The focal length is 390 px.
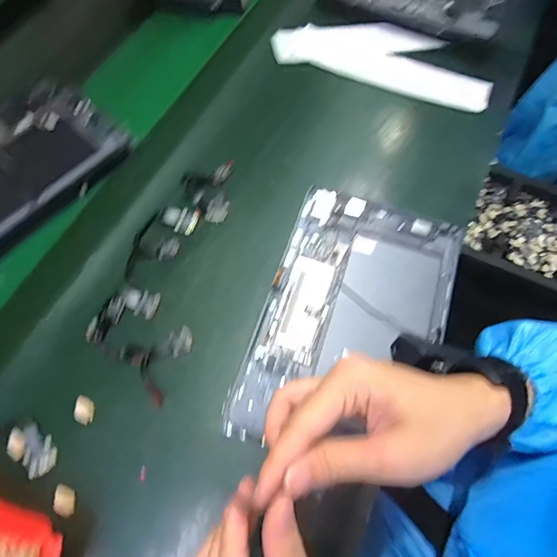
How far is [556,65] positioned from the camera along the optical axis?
68.7 centimetres

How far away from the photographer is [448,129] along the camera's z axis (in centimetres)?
51.0

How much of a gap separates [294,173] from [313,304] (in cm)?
18.6

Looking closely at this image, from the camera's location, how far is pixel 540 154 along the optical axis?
0.78m

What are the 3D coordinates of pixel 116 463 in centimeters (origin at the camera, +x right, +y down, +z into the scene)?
(-14.0, 16.0, 33.7)

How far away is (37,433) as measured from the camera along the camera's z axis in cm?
34.2

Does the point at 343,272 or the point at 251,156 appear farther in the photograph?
the point at 251,156

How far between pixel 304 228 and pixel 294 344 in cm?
12.6

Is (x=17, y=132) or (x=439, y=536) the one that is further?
(x=17, y=132)

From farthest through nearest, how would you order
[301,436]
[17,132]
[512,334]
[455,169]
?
[455,169], [17,132], [512,334], [301,436]

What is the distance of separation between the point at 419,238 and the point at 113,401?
1.115 feet

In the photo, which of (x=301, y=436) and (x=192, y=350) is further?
(x=192, y=350)

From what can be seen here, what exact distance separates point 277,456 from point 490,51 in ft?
1.94

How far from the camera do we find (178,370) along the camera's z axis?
0.37m

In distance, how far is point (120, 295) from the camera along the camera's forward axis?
1.280 feet

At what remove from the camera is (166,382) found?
365mm

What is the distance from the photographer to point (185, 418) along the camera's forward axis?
35.8 cm

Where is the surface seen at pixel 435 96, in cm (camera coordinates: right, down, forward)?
(20.6, -23.9, 50.8)

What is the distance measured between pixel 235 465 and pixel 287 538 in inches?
6.45

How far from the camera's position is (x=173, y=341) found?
1.237ft

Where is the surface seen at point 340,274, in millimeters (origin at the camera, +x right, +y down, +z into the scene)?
(61, -3, 381)

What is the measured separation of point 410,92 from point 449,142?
0.275ft

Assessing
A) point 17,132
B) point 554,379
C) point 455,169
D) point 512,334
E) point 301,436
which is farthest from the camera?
point 455,169
